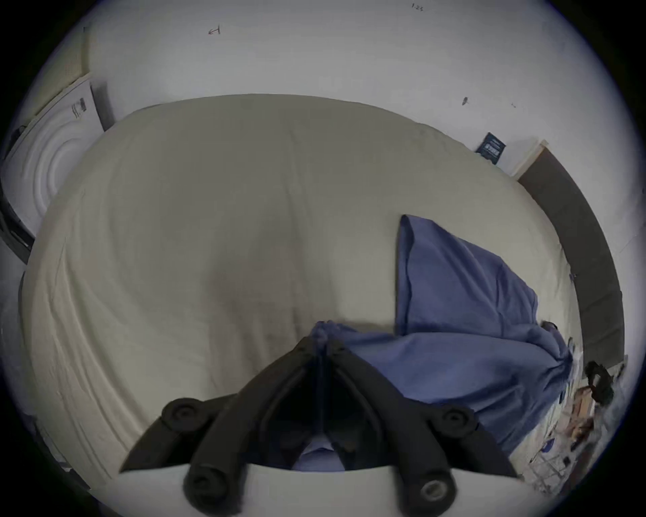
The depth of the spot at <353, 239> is 20.8 centimetres.
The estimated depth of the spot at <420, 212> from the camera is 25.6 centimetres.
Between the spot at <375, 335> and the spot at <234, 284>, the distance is 13.7 centimetres.
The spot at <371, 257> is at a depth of 20.1 centimetres.
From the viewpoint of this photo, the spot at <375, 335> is 16.1 centimetres away.
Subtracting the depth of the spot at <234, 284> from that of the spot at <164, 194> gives 3.1 centimetres.
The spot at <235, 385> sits 12.1 centimetres from the camera.
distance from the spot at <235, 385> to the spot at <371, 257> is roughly 18.0 centimetres
